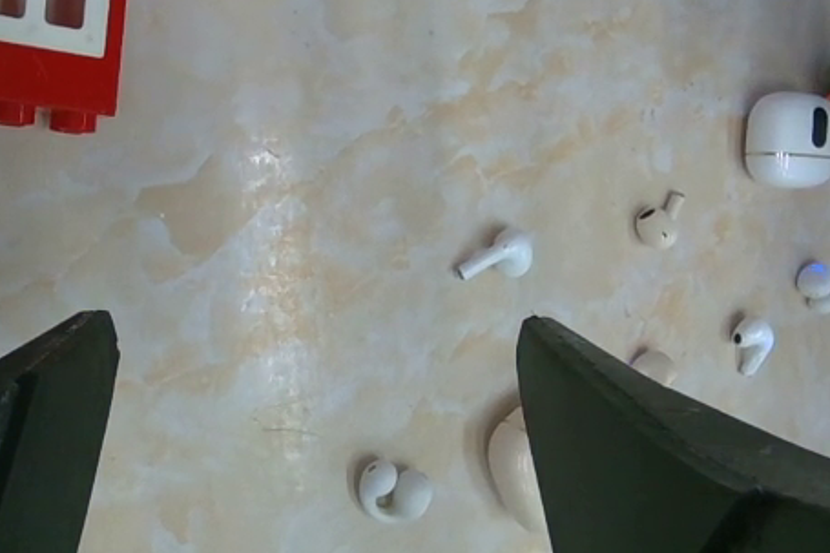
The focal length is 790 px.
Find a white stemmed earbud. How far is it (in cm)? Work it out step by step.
Location: (391, 490)
Edge pixels: (359, 482), (428, 506)
Apparent size = sqrt((428 - 359)**2 + (506 - 482)**2) = 73 px
Physical size ~ 2.7 cm
Distance from the camera = focal length * physical size / apparent size = 790 * 2.7 / 73 = 29.2 cm
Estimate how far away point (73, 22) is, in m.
0.201
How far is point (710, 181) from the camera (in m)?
0.367
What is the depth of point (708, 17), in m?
0.357
